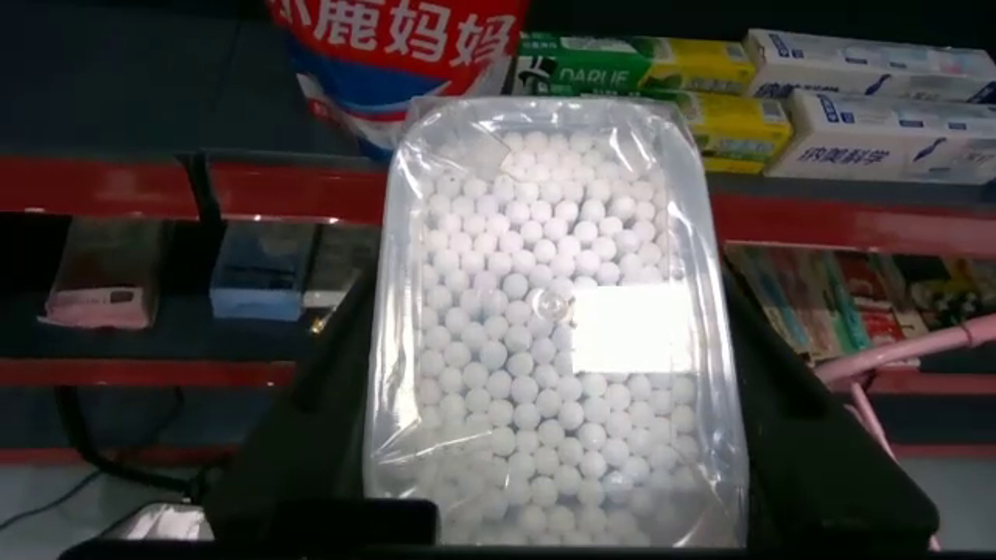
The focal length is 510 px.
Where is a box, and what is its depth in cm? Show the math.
Pixel: (869, 139)
Endpoints: (880, 179), (884, 98)
Size in pixels = √((884 - 880)² + (179 - 98)²) = 81 px
Actual size ≈ 6.5 cm
Depth = focal length · actual size / size in pixels = 510 · 6.5 / 81 = 40.9 cm
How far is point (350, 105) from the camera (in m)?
0.317
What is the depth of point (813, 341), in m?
0.803
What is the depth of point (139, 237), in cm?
72.2
